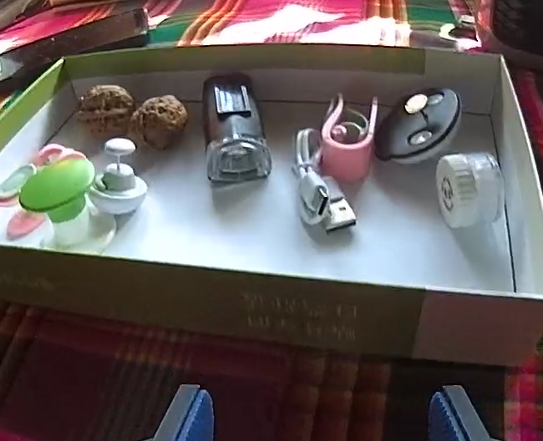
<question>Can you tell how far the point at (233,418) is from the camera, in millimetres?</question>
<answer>About 146 millimetres from the camera.</answer>
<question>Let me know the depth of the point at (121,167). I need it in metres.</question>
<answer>Estimated at 0.210 metres.</answer>
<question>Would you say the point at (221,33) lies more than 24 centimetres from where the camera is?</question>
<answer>yes</answer>
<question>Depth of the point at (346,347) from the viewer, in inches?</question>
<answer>It's 6.0 inches away.</answer>
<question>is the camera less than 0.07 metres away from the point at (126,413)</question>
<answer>no</answer>
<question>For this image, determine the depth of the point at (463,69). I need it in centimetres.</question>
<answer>Somewhere near 22.5 centimetres.</answer>
